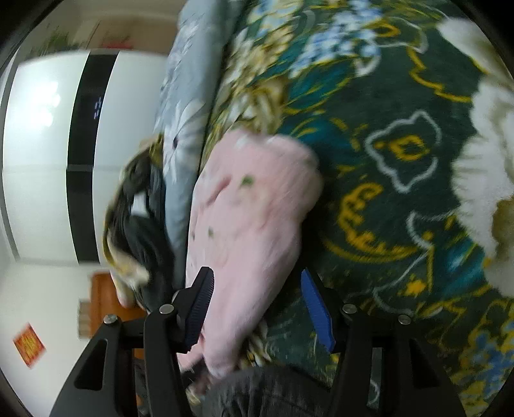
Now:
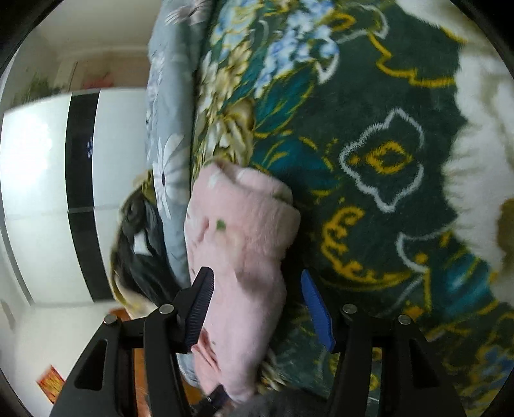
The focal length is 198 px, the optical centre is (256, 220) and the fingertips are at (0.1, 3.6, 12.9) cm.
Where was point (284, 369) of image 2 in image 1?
[275, 342]
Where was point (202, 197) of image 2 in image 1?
[225, 157]
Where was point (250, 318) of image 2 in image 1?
[258, 278]
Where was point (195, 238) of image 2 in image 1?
[205, 200]
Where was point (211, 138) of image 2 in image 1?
[234, 108]
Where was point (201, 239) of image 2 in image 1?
[213, 200]
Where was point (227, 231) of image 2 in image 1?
[255, 186]
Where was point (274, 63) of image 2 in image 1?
[315, 51]
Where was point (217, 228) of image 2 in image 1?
[241, 184]
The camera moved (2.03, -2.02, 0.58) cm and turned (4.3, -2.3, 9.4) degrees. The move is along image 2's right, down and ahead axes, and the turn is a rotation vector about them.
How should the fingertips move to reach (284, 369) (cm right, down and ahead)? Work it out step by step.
Same point in image 1: (275, 342)
Lens distortion: noticeable, but triangulation still works here
With the camera's turn undone = (275, 342) rotated by (-4.3, 2.3, -9.4) degrees = (306, 359)
Shift in x = 306 − 284 = 22 px
Pixels from centre = 306 − 256 = 50 px
Depth = (focal length × move right − pixels from centre × move ahead) ÷ shift = (198 × 2.03 − 50 × 0.58) ÷ 22 = (401.94 − 29) ÷ 22 = 372.94 ÷ 22 = 17.0 cm
Right of the camera ≈ 3.0 cm
Down from the camera ≈ 16.3 cm
Offset = (right, down, depth) − fingertips = (3.0, 16.3, 17.0) − (0.1, 3.6, 12.9) = (2.9, 12.7, 4.1) cm
Between the fingers? no
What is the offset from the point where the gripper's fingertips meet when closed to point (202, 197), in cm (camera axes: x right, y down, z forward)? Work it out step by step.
Same point in image 1: (225, 157)
Lens distortion: small
With the camera's turn undone = (225, 157) rotated by (-4.3, 2.3, -9.4) degrees = (225, 178)
Shift in x = 225 − 202 = 23 px
Pixels from centre = 225 − 256 = -31 px
Depth = (focal length × move right − pixels from centre × move ahead) ÷ shift = (198 × 2.03 − (-31) × 0.58) ÷ 23 = (401.94 − (-17.98)) ÷ 23 = 419.92 ÷ 23 = 18.3 cm
Right of the camera = (x − centre x) × depth ÷ focal length = (202 − 256) × 18.3 ÷ 198 = -5.0 cm
Down from the camera = (y − centre y) × depth ÷ focal length = (197 − 220) × 18.3 ÷ 198 = -2.1 cm
Offset = (right, down, depth) − fingertips = (-5.0, -2.1, 18.3) − (0.1, 3.6, 12.9) = (-5.1, -5.7, 5.4) cm
Between the fingers? no
